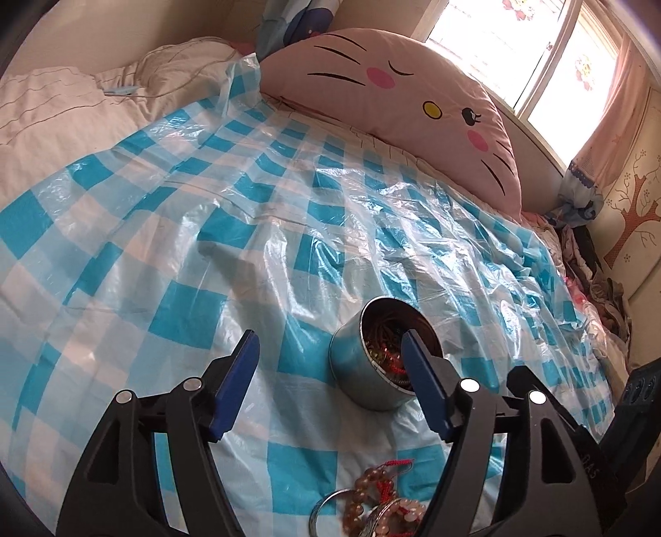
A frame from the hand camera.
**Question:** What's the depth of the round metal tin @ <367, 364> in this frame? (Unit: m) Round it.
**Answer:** About 0.18 m from the camera.

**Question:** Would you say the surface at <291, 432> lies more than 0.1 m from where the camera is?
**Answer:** yes

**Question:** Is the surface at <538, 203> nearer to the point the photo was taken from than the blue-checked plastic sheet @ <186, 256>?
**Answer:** no

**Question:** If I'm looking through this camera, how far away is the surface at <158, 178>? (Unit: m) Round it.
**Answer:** Somewhere near 0.25 m.

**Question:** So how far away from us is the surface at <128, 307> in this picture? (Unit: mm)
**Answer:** Depth: 156 mm.

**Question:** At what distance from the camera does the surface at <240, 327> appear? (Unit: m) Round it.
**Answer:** Roughly 0.19 m from the viewpoint.

